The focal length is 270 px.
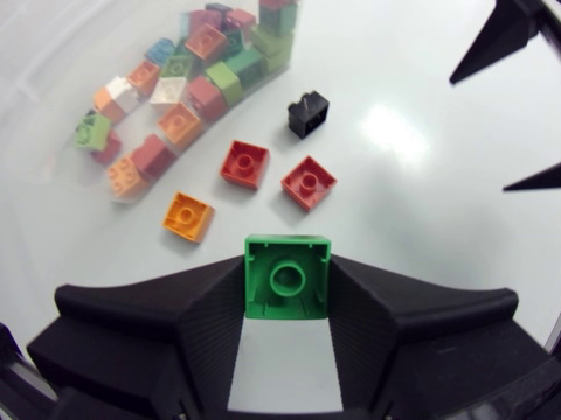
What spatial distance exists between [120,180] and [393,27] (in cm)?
35.8

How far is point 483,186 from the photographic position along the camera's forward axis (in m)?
0.216

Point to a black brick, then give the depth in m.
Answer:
[307, 112], 0.205 m

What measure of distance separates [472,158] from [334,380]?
257 millimetres

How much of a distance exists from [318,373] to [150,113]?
0.241 metres

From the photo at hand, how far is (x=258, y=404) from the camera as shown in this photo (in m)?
0.189

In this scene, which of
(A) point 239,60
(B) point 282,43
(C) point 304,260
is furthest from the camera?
(B) point 282,43

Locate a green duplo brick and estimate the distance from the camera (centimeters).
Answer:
(288,278), 9.4 centimeters

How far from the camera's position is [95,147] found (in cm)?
13.6

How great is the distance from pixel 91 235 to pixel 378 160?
29.5 cm

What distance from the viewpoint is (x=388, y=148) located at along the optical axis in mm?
228

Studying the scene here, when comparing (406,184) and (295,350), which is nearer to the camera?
(295,350)

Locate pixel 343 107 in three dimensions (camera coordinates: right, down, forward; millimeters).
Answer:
(61, -99, 239)

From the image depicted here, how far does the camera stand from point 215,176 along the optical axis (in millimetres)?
230

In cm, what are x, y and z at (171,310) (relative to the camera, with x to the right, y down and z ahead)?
(-2.1, 2.0, 4.6)

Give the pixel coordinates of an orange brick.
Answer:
(188, 216)

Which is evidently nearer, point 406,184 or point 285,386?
point 285,386

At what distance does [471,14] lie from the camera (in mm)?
272

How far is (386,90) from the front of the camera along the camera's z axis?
0.242 m

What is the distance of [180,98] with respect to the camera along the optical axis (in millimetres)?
171
